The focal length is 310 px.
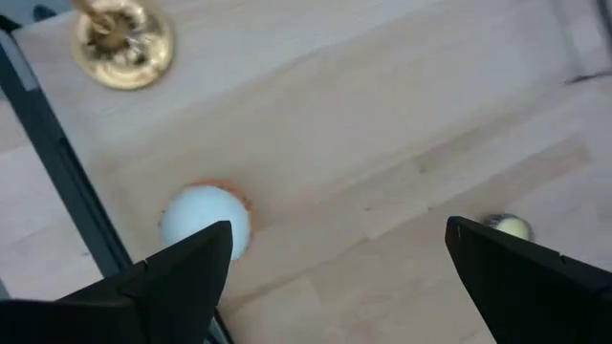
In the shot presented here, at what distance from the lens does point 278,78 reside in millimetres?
232

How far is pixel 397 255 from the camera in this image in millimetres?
410

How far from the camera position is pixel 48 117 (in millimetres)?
217

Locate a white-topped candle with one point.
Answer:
[204, 219]

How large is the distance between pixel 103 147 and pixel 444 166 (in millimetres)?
381

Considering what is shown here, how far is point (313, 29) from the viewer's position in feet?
0.77

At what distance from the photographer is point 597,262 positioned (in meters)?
0.46

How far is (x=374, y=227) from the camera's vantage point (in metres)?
0.40

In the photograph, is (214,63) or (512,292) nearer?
(512,292)

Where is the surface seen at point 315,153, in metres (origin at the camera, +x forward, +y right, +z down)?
(0.239, 0.005, -0.017)

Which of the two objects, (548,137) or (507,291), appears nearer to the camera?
(507,291)

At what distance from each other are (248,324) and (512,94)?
378 mm

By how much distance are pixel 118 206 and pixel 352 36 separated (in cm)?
21.6

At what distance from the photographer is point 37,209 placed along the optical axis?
343mm

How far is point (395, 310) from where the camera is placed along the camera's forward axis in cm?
41.4

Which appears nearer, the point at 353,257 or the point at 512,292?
the point at 512,292

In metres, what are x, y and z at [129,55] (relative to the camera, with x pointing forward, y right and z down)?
(0.210, -0.122, -0.082)

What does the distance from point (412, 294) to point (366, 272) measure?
73 mm
